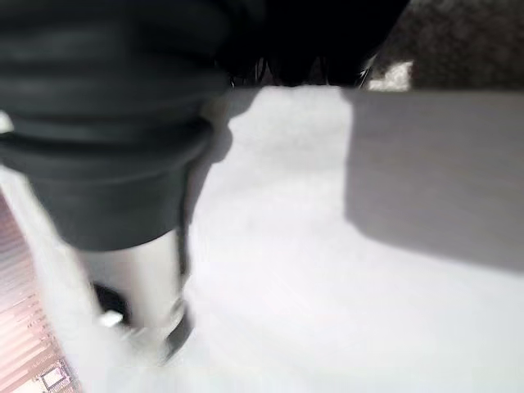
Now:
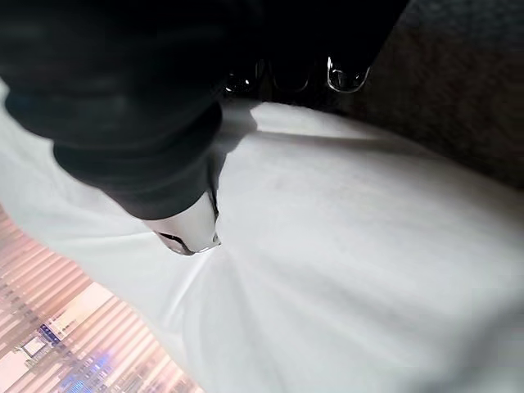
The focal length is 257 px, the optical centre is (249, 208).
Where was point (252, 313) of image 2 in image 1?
out of view
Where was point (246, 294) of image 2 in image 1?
out of view
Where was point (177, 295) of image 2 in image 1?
out of view
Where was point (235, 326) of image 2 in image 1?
out of view
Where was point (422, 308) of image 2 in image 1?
out of view
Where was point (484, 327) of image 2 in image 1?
out of view
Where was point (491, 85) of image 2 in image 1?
on the gripper
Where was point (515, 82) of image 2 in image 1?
moved
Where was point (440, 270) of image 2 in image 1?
out of view
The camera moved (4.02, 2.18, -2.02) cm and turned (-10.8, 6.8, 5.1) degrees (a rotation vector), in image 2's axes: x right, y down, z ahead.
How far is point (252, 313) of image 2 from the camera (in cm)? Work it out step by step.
Match in image 1: out of view, so can't triangulate
Depth by eye: about 8.8 cm
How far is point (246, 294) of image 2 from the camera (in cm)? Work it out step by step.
Match in image 1: out of view, so can't triangulate
Depth by eye: about 8.8 cm
